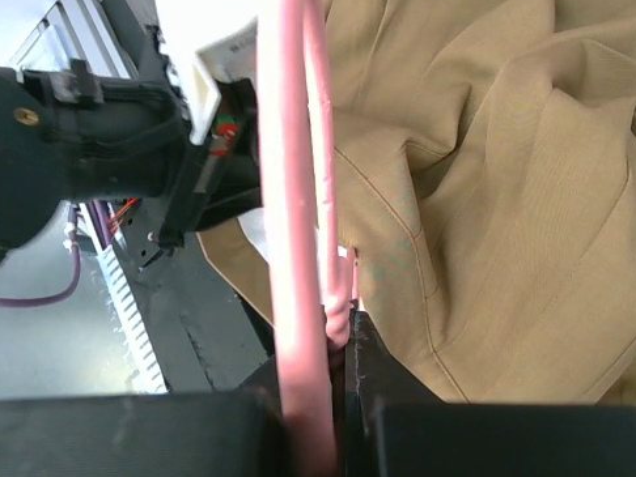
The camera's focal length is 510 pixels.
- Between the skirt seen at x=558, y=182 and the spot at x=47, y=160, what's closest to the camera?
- The spot at x=47, y=160.
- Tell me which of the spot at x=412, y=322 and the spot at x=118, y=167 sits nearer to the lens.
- The spot at x=118, y=167.
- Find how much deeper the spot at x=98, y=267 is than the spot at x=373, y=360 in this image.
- 43.3 cm.
